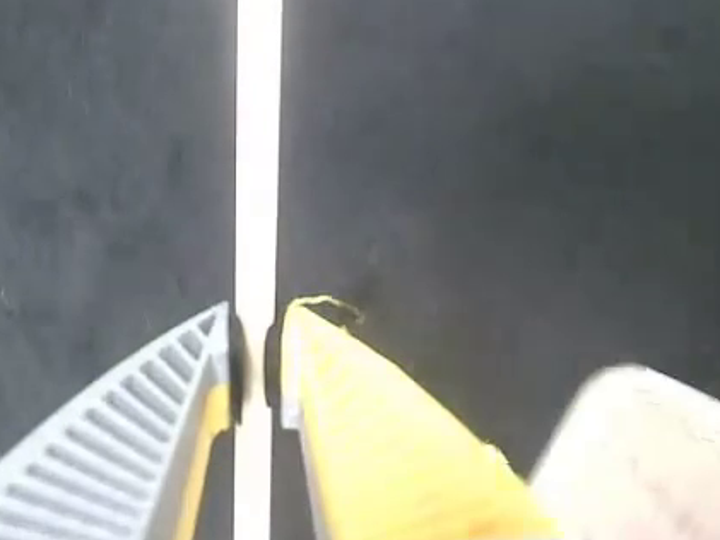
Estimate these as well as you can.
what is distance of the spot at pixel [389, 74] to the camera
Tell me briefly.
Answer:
Somewhere near 0.236 m.
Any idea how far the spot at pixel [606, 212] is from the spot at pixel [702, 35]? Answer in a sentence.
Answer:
It's about 0.060 m.
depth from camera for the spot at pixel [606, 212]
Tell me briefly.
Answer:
0.255 m or so.
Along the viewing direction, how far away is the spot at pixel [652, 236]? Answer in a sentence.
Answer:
It's roughly 0.259 m from the lens.
